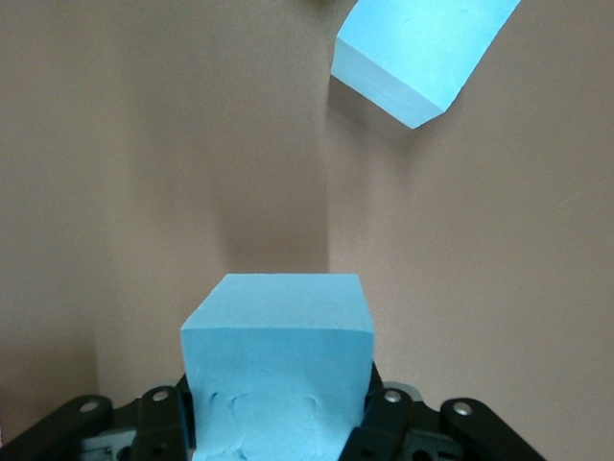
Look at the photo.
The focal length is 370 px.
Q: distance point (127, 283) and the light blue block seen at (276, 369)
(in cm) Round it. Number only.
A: 17
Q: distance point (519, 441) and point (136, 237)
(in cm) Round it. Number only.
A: 23
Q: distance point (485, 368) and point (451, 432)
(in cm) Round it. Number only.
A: 17
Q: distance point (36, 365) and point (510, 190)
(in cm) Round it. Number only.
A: 33
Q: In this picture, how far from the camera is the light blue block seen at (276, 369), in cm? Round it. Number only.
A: 12
